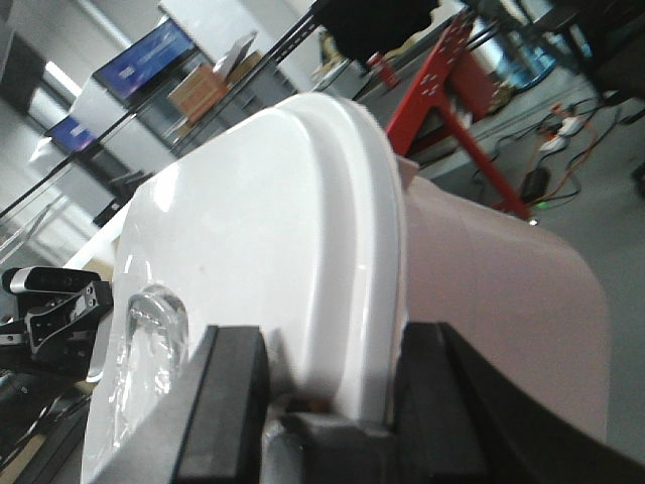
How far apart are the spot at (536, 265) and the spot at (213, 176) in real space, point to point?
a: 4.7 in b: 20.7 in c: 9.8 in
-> a: 4.7 in
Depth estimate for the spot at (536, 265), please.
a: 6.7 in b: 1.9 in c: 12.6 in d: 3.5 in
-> a: 6.7 in
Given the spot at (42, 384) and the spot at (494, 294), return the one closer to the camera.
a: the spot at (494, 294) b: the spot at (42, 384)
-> a: the spot at (494, 294)
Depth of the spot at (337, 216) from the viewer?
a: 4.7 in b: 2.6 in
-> a: 4.7 in
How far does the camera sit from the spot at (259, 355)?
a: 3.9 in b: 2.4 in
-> a: 3.9 in
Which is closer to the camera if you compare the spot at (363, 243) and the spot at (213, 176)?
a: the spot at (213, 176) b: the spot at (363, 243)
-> b: the spot at (363, 243)
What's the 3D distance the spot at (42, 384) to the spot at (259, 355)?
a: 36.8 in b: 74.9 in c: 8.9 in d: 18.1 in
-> d: 18.1 in
